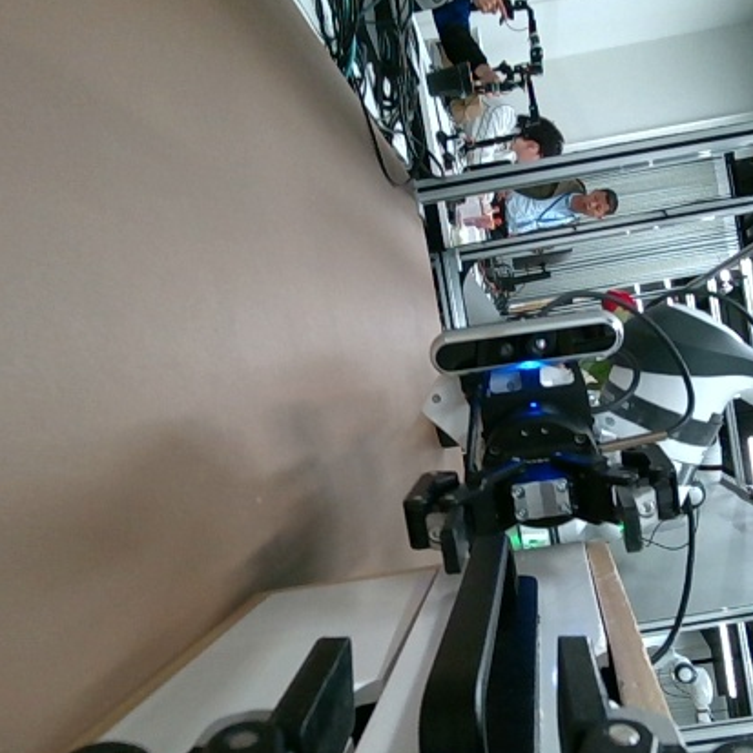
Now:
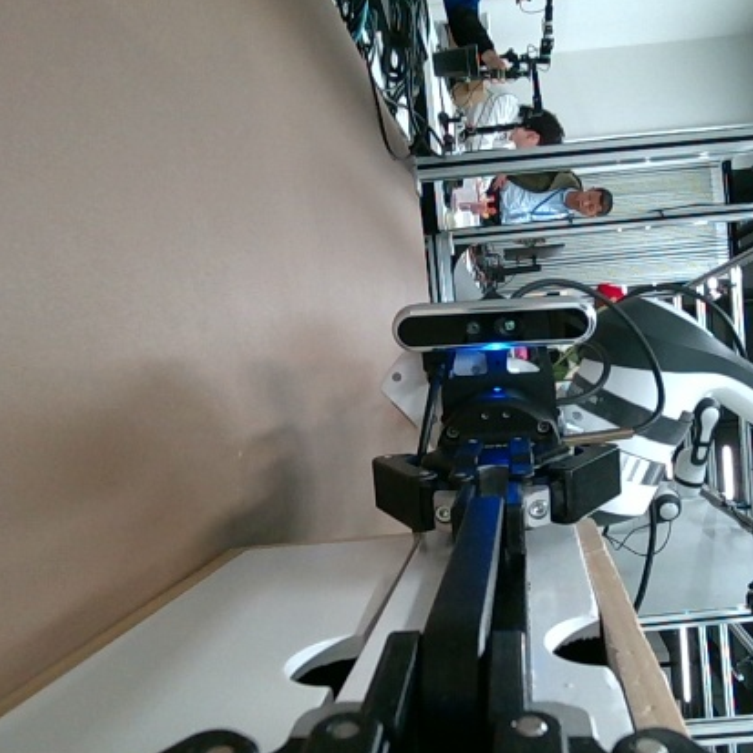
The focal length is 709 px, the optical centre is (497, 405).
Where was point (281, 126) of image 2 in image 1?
[278, 173]
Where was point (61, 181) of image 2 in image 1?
[67, 262]
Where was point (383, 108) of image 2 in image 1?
[379, 138]
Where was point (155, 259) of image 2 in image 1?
[163, 322]
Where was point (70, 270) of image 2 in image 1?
[81, 346]
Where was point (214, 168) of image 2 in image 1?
[214, 225]
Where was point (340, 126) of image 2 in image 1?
[336, 163]
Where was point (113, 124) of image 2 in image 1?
[113, 199]
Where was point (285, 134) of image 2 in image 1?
[282, 179]
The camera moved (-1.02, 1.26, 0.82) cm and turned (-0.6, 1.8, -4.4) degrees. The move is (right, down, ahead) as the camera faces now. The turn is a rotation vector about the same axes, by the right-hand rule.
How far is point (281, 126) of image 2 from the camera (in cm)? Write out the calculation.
Same point in image 1: (278, 173)
Lens distortion: small
Without the rotation = (278, 173) rotated by (0.6, -1.8, 4.4) degrees = (272, 145)
Disparity in y = 145 - 126 = 19 px
Pixels from centre = 145 - 405 = -260 px
Depth = (focal length * move down - pixels from centre * move ahead) / disparity = (709 * 1.26 - (-260) * 0.82) / 19 = (893.34 - (-213.2)) / 19 = 1106.54 / 19 = 58.2 cm
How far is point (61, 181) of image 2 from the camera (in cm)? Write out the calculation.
Same point in image 1: (67, 262)
Lens distortion: small
Without the rotation = (67, 262) rotated by (0.6, -1.8, 4.4) degrees = (48, 217)
Disparity in y = 217 - 181 = 36 px
Pixels from centre = 217 - 405 = -188 px
Depth = (focal length * move down - pixels from centre * move ahead) / disparity = (709 * 1.26 - (-188) * 0.82) / 36 = (893.34 - (-154.16)) / 36 = 1047.5 / 36 = 29.1 cm
